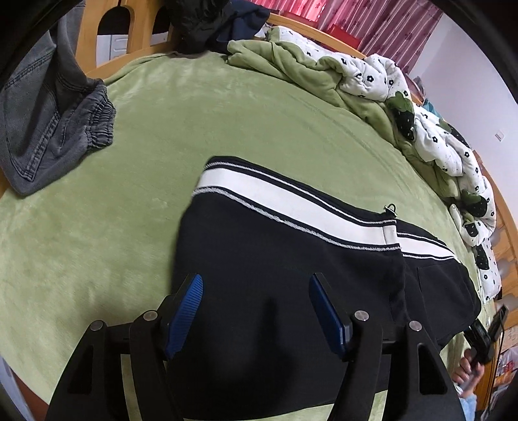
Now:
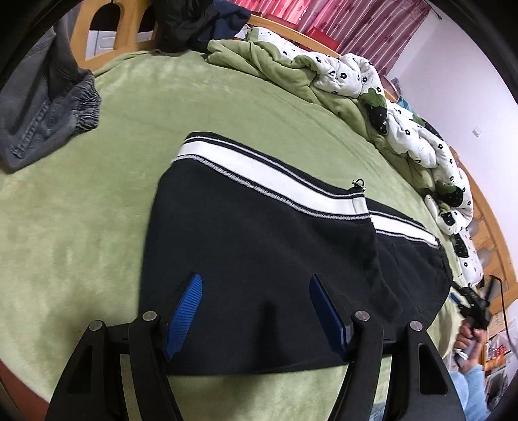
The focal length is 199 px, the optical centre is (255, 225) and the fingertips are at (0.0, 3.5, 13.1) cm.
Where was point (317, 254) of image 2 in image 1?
[345, 289]
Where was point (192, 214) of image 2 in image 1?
[220, 258]
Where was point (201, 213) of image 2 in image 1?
[229, 256]
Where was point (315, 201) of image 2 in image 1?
[346, 231]
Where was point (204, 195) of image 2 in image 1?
[231, 235]
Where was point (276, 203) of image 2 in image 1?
[306, 236]
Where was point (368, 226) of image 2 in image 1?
[398, 257]
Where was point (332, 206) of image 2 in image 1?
[363, 235]
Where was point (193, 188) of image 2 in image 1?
[220, 228]
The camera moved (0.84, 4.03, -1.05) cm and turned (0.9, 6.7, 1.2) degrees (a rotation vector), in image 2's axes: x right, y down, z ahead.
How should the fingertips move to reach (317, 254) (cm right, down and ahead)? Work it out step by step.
In image 1: (345, 289)
Lens distortion: too large to triangulate
Depth: about 21.8 cm
Right of the camera: about 7.0 cm
Down from the camera: about 3.3 cm
Offset = (right, down, depth) - fingertips = (7.0, 3.3, 21.8) - (0.0, 3.5, 13.1) = (7.0, -0.2, 8.7) cm
Between the fingers? no
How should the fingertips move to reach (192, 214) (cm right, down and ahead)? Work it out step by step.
In image 1: (220, 258)
Lens distortion: small
With the camera's turn undone = (220, 258) rotated by (-0.9, -6.7, -1.2) degrees = (196, 263)
Disparity in y = 263 - 214 = 49 px
Pixels from centre = 263 - 225 = 38 px
Depth = (focal length * move down - pixels from centre * move ahead) / disparity = (199 * 4.03 - 38 * (-1.05)) / 49 = (801.97 - (-39.9)) / 49 = 841.87 / 49 = 17.2 cm
Right of the camera: about -5.6 cm
Down from the camera: about -0.9 cm
Offset = (right, down, depth) - fingertips = (-5.6, -0.9, 17.2) - (0.0, 3.5, 13.1) = (-5.6, -4.4, 4.1) cm
Between the fingers? no
